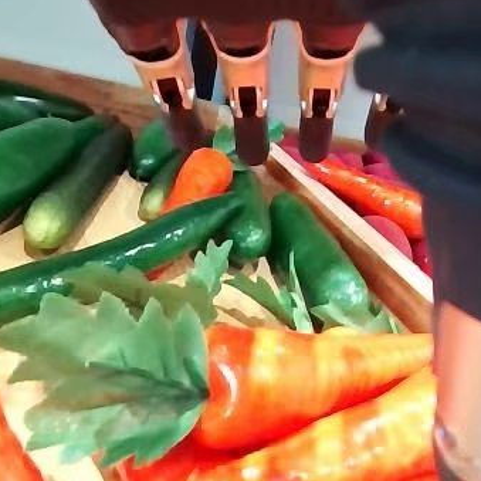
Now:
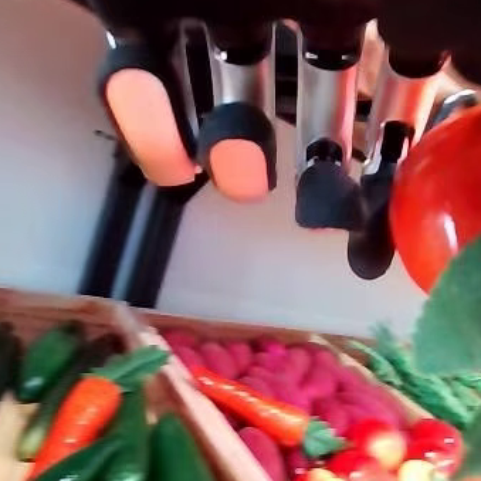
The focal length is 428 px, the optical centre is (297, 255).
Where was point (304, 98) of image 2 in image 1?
moved
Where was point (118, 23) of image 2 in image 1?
on the gripper
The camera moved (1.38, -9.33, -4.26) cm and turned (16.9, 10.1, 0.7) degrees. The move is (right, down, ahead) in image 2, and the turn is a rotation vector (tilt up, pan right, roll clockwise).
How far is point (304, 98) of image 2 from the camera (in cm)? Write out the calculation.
In image 1: it moved, so can't triangulate
Depth by eye ≈ 12.6 cm
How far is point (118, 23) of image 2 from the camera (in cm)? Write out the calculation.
In image 1: it moves with the camera, so can't triangulate
Depth by eye ≈ 8.1 cm
